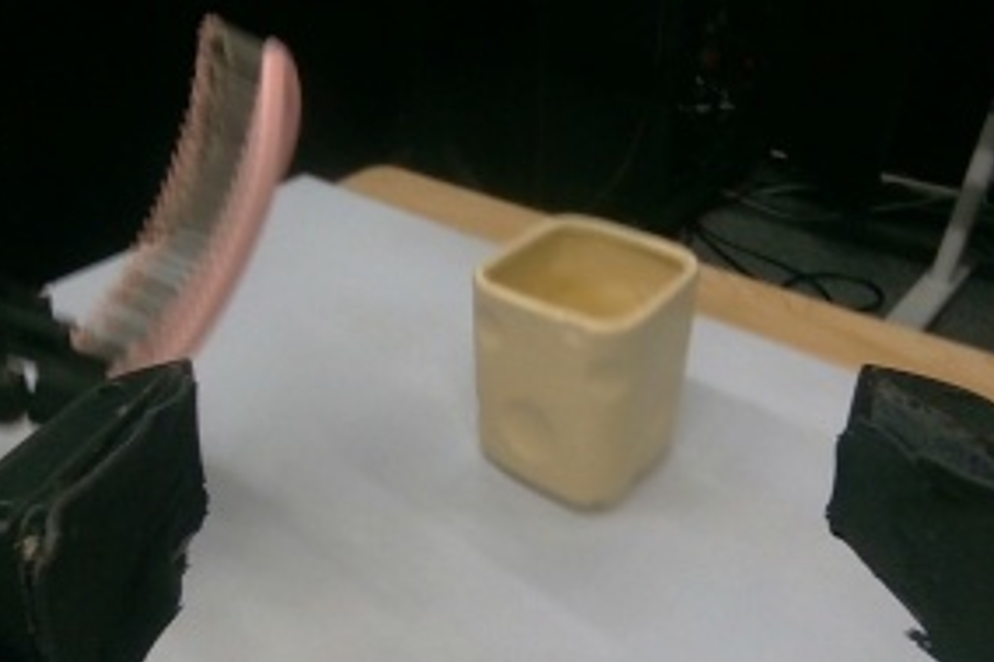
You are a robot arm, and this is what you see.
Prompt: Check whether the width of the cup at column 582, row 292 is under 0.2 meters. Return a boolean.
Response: true

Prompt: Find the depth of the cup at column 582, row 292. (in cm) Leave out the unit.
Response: 38.7

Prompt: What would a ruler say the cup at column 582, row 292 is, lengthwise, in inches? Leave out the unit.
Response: 5.3

